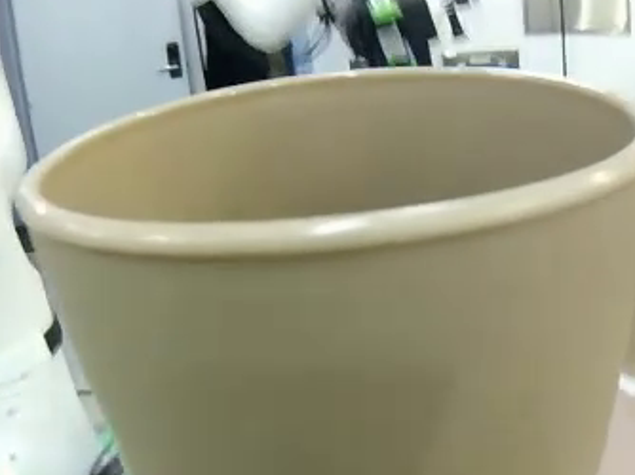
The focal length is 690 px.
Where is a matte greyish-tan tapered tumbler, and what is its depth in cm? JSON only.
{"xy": [346, 293], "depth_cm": 5.7}
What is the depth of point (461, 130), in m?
0.12
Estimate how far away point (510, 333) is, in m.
0.06
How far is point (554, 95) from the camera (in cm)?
10.2
